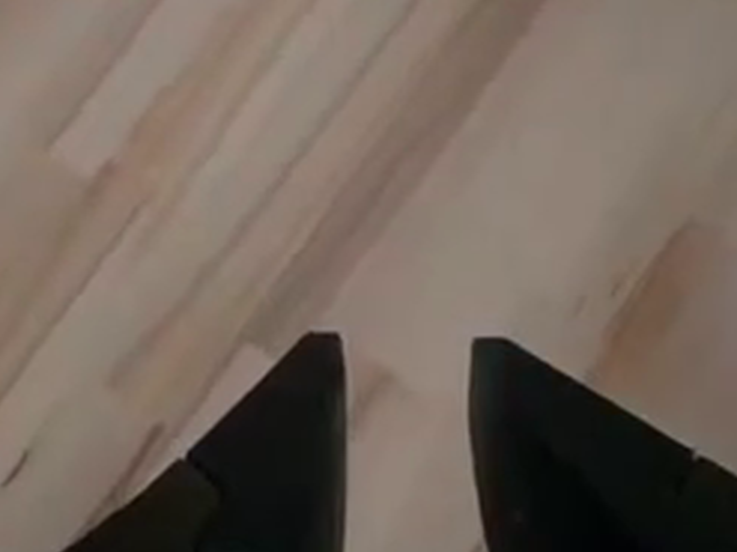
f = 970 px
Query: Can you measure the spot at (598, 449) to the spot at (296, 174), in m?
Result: 0.365 metres.
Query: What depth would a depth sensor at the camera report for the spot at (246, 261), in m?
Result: 0.430 metres.
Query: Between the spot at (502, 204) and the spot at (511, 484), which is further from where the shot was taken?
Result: The spot at (502, 204).
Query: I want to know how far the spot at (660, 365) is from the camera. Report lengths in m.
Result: 0.454 metres.
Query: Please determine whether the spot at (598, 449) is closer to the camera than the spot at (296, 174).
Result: Yes.
